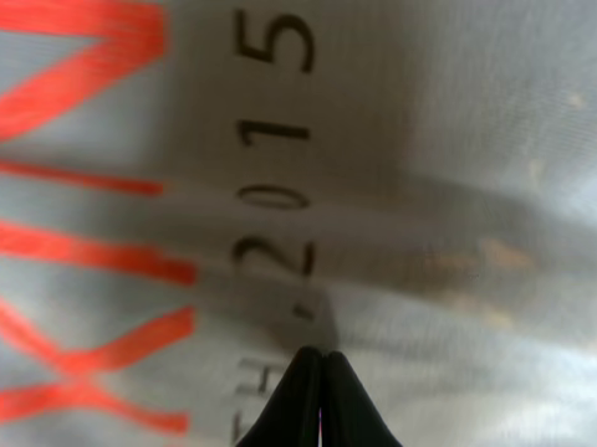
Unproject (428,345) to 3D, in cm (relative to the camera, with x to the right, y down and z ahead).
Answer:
(3.2, 3.0, 9.7)

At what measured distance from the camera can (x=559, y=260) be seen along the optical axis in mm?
86

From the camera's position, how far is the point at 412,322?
9.4 centimetres

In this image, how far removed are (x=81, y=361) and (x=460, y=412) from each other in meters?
0.099

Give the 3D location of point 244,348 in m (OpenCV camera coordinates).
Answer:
(-0.013, 0.030, 0.099)

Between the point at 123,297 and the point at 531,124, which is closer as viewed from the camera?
the point at 531,124

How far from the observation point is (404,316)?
94mm

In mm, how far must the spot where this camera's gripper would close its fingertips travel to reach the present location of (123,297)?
48

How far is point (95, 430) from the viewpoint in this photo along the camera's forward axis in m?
0.112

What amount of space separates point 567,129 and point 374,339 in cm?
6.1

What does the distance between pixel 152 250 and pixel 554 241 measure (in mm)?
88

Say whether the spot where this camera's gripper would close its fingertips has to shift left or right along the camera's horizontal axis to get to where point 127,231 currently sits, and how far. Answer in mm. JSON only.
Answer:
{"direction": "left", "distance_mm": 42}

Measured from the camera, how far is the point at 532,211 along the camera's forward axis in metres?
0.082

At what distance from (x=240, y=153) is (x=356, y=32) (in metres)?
0.031

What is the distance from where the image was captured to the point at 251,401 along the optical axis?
0.106m

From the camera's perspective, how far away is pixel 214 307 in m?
0.095

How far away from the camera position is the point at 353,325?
0.313 ft

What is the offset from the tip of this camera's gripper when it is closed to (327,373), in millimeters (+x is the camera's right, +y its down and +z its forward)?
(1, -4, -16)

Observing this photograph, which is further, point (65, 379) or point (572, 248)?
point (65, 379)

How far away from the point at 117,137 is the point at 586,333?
115 millimetres

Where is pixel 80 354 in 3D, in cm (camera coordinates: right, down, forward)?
(-5.4, 3.2, 10.2)

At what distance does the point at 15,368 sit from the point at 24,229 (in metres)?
0.040

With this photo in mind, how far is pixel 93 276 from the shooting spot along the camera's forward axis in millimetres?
94

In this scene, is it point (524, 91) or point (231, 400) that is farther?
point (231, 400)

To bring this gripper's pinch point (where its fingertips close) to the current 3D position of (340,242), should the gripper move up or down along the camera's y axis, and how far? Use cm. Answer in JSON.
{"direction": "up", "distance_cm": 3.0}
